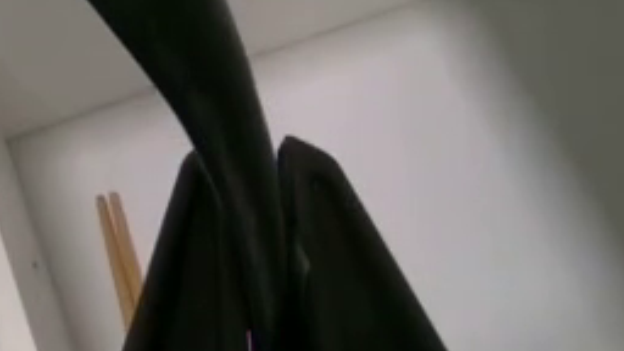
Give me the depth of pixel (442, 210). 38.7 centimetres
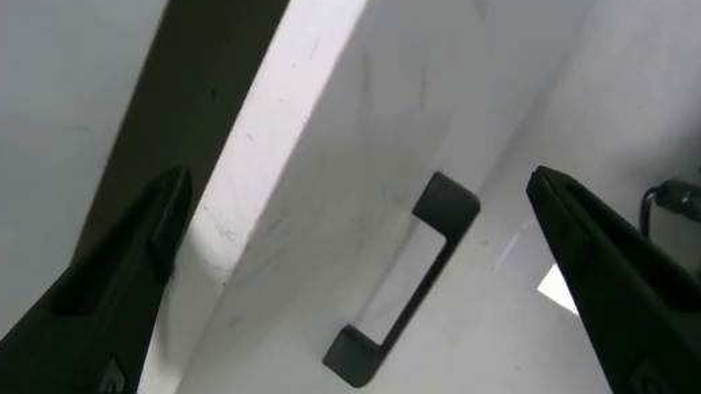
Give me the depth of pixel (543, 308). 56.1 centimetres
